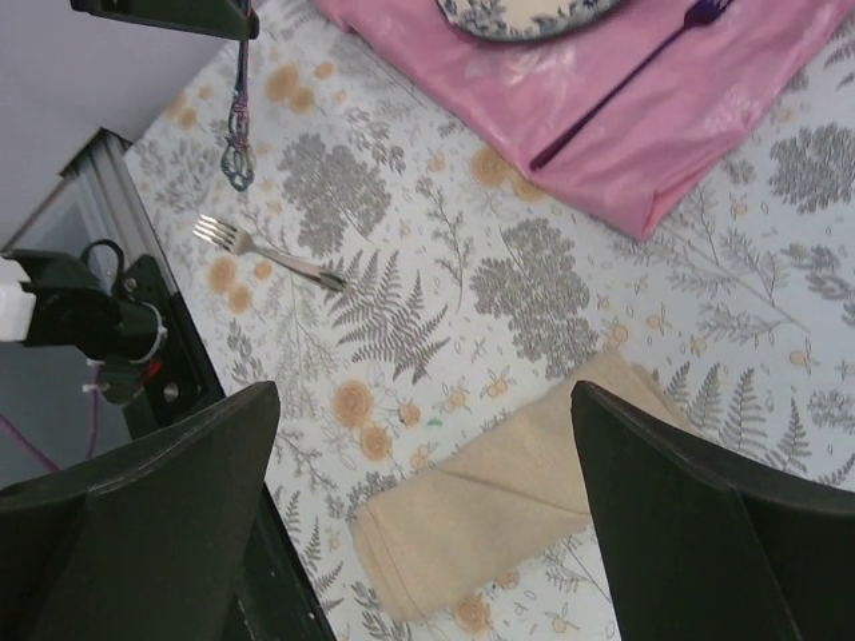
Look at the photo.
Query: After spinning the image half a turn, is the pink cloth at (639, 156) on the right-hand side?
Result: no
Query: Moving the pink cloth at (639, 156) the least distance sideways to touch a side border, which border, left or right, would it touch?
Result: right
